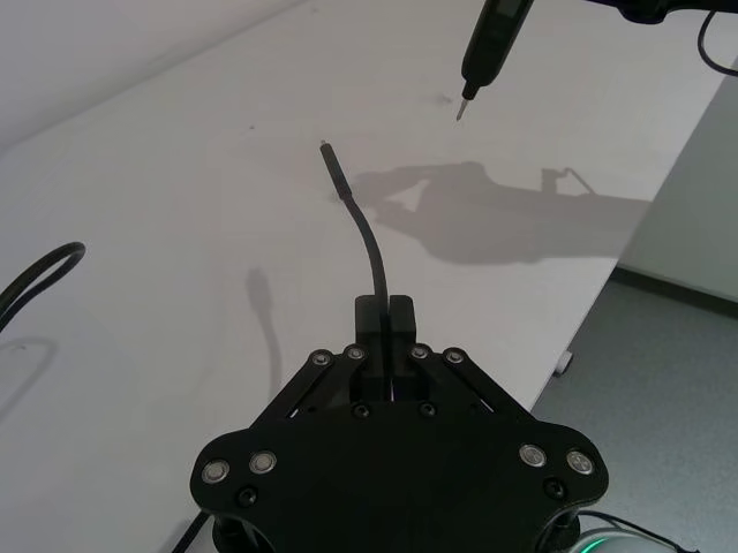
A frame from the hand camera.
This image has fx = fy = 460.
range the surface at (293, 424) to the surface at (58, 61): 564 mm
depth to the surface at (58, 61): 490 mm
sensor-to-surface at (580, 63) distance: 515 mm
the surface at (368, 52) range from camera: 542 mm
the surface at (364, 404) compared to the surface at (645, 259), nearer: the surface at (364, 404)
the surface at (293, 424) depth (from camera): 115 mm
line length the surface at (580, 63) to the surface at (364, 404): 542 mm
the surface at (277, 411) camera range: 135 mm
